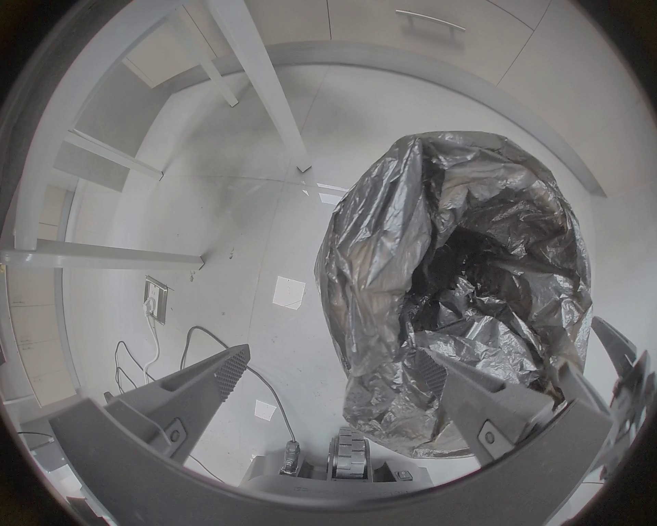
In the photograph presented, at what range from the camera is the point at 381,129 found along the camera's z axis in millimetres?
349

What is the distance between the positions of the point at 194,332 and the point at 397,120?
2.427 ft

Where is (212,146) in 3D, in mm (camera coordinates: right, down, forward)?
(-328, -330, 387)

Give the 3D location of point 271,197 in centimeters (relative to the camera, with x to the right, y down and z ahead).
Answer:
(-12.5, -14.4, 36.2)

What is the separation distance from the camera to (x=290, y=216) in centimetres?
35.6

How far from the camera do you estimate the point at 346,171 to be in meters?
0.35

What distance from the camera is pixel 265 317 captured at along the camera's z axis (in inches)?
13.87

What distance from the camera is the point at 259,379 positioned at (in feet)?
1.15

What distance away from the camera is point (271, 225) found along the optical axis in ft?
1.18

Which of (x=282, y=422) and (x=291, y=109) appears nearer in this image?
(x=282, y=422)

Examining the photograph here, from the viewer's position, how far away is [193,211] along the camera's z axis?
1.248ft

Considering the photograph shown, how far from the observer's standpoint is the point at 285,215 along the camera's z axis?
357 mm

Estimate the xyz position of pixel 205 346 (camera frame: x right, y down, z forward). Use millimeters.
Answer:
(-308, 208, 364)

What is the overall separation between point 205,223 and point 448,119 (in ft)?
2.27

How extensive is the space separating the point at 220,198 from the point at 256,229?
137 millimetres

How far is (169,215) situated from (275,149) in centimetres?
35.7

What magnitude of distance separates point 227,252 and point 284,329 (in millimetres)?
211

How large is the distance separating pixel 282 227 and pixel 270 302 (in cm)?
15.9

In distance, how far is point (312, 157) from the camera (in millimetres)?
359
